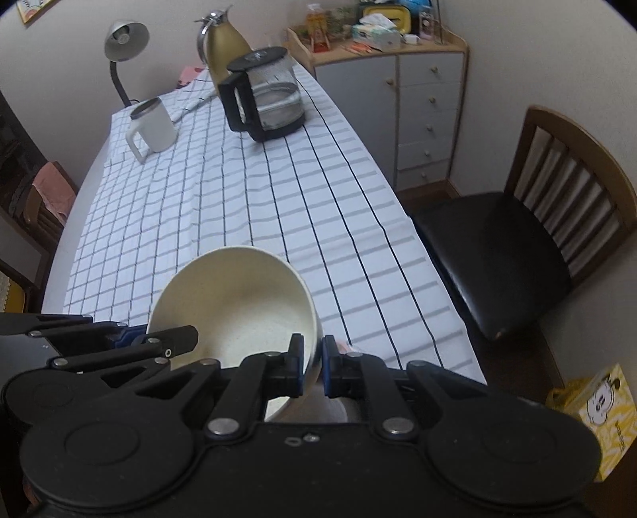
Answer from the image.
[request] The wooden chair located at (517,247) and the spot at (386,395): which of them is farther from the lens? Return JSON.
[reply] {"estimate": "wooden chair located at (517,247)"}
[request] Give a pixel on the drawer cabinet, and its distance along the optical axis in metres. Return JSON.
[reply] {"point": [421, 95], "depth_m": 0.898}
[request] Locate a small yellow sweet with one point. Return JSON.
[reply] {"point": null}
